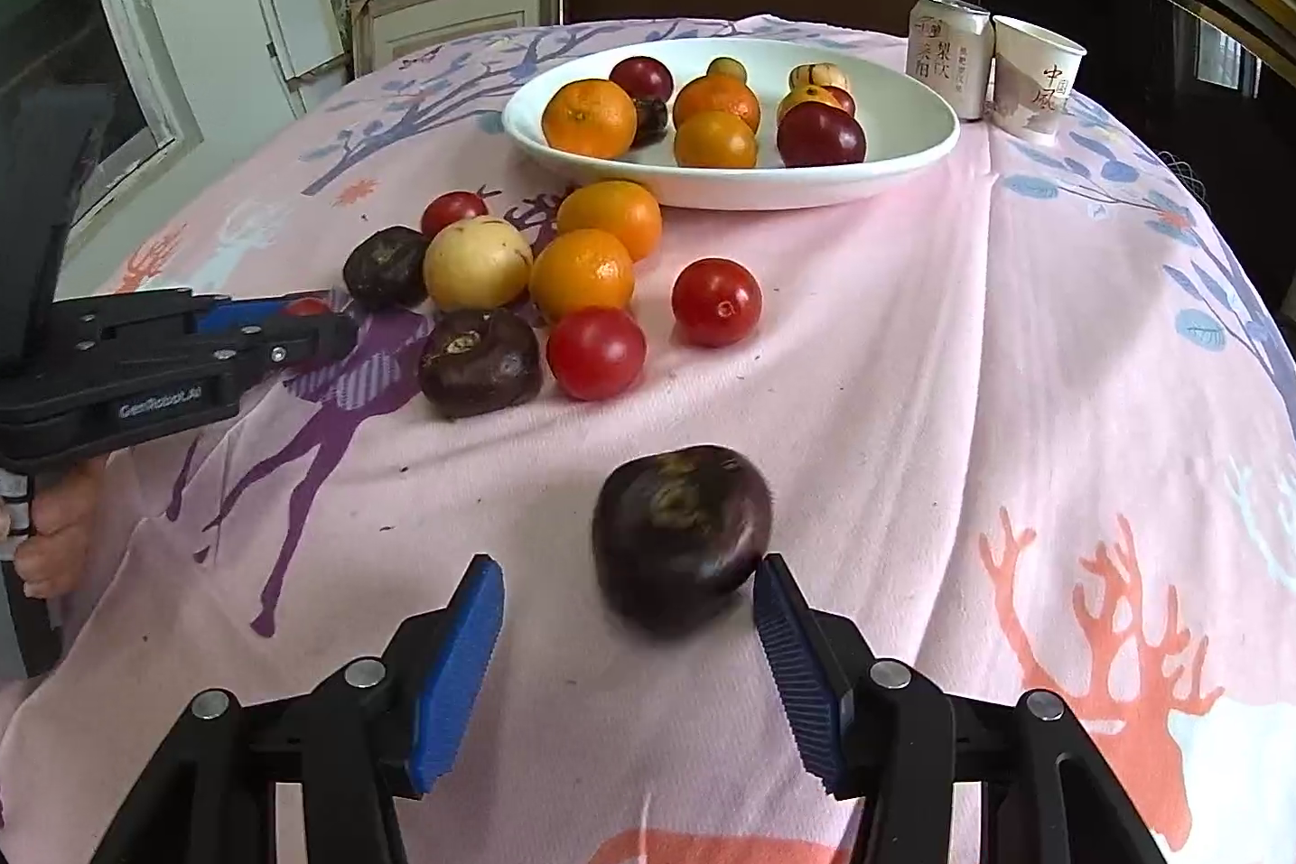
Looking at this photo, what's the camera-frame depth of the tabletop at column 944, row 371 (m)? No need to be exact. Close to 0.16 m.
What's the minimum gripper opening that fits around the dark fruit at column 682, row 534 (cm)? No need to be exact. I'd put it at 4 cm.
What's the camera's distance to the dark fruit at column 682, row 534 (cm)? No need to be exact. 12 cm or so.
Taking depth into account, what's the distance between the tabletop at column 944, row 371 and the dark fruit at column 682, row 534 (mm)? Estimated: 114 mm.
